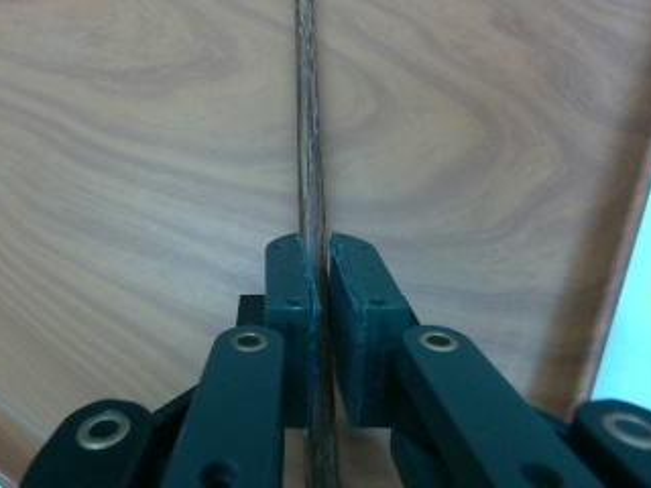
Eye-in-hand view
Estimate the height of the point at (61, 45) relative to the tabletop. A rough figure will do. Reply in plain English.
Measured up from the tabletop, the point at (61, 45) is at 0 centimetres.

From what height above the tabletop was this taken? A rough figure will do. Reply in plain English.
The lens's height over the tabletop is 12 centimetres.

